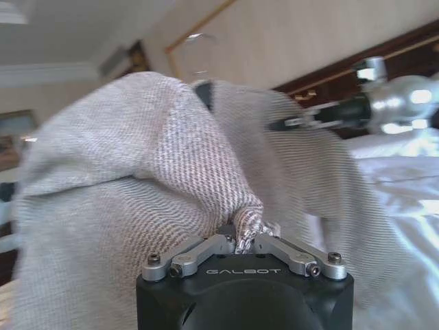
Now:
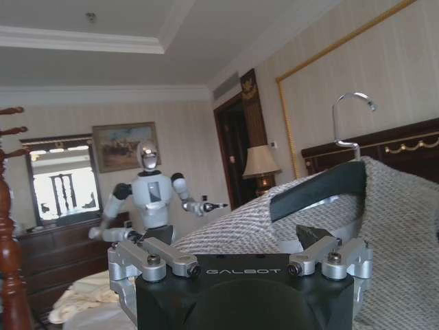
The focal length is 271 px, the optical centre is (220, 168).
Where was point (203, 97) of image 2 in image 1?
[89, 75]
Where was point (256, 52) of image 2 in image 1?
[140, 21]
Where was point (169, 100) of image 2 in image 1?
[47, 82]
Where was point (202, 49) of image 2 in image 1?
[75, 19]
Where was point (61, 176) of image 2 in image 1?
out of view
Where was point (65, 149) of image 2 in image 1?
out of view
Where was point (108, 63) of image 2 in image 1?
out of view
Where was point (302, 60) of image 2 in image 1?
[188, 28]
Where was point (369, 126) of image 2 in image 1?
[257, 87]
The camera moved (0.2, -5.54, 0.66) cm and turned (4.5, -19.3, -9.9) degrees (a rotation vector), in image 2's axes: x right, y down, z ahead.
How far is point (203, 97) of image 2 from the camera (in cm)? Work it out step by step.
In image 1: (89, 75)
Lens distortion: small
With the camera's turn undone = (89, 75) rotated by (-4.5, 19.3, 9.9) degrees = (204, 94)
Disparity in y = 94 - 97 = -3 px, too small to triangulate
Depth: about 422.1 cm
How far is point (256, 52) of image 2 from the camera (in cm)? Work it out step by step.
In image 1: (140, 21)
Lens distortion: small
With the camera's turn undone = (140, 21) rotated by (-4.5, 19.3, 9.9) degrees = (257, 48)
Disparity in y = 48 - 52 = -4 px, too small to triangulate
Depth: about 309.3 cm
